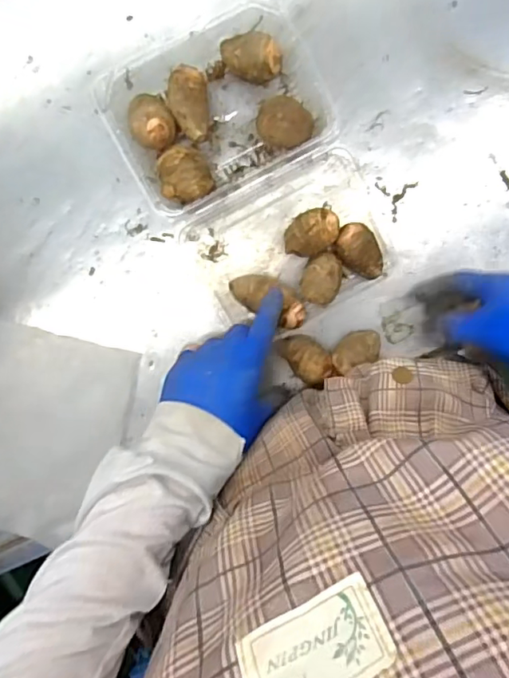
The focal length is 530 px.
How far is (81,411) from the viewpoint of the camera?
0.54 metres

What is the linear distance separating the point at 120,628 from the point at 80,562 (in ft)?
0.16

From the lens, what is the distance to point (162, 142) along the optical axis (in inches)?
17.99

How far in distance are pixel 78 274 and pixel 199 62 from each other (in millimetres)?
222

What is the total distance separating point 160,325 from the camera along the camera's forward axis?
52.6 centimetres

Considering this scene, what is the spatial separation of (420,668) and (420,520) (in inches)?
2.49

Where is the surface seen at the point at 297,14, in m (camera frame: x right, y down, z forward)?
(0.041, -0.296, 0.473)

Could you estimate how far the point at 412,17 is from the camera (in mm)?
467

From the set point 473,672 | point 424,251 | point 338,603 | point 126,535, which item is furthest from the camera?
point 424,251

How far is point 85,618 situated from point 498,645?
25.5cm

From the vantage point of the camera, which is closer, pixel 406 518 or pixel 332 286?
pixel 406 518

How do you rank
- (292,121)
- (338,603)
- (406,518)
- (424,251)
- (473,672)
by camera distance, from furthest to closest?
1. (424,251)
2. (292,121)
3. (406,518)
4. (338,603)
5. (473,672)

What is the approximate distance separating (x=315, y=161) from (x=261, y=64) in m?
0.09

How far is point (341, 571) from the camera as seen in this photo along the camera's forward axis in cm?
21.1

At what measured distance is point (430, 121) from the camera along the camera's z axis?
0.48 m

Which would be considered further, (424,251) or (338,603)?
(424,251)

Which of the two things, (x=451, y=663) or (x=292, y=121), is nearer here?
(x=451, y=663)

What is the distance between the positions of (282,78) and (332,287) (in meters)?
0.20

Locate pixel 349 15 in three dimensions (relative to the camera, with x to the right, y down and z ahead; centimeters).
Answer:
(8.8, -29.7, 47.1)

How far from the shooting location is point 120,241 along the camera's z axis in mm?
514

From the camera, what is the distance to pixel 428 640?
176 mm

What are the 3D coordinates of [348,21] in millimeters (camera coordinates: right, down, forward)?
(87, -291, 472)

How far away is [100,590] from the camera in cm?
34.5
